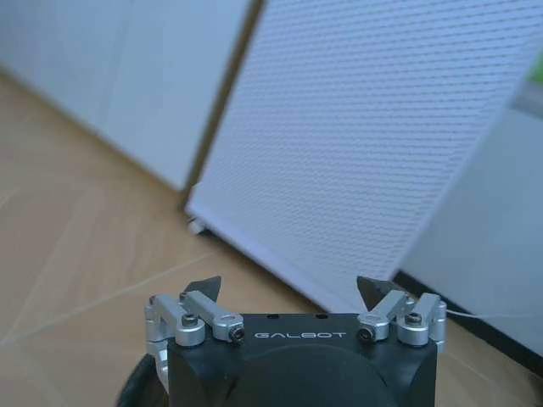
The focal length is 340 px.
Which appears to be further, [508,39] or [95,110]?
[95,110]

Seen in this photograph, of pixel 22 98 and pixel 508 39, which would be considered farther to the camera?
pixel 22 98

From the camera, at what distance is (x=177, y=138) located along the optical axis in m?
0.959

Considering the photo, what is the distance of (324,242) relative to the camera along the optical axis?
0.778m

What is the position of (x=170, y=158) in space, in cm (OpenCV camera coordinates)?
(-30.0, -15.0, 98.0)

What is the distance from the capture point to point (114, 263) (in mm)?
737

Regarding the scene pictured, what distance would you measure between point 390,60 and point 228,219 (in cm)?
53.0

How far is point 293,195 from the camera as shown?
79.6 centimetres

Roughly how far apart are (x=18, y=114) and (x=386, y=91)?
4.087 feet

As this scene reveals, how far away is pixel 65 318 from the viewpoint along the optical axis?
22.35 inches

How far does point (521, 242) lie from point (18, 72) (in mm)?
1865

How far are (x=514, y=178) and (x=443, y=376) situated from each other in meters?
0.638

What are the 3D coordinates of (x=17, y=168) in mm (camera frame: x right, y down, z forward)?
(-693, -111, 898)

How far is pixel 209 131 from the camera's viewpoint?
0.923m

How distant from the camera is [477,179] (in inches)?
42.58

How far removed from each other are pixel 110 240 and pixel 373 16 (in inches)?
30.16

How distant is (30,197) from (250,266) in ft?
1.919

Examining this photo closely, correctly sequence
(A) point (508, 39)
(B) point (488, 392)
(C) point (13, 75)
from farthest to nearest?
(C) point (13, 75)
(B) point (488, 392)
(A) point (508, 39)

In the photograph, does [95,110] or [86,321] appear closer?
[86,321]

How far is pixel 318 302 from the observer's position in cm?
80.4

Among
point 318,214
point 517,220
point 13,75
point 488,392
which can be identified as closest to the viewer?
point 318,214

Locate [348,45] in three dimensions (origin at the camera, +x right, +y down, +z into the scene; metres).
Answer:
(0.157, -0.343, 0.695)

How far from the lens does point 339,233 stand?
29.89 inches
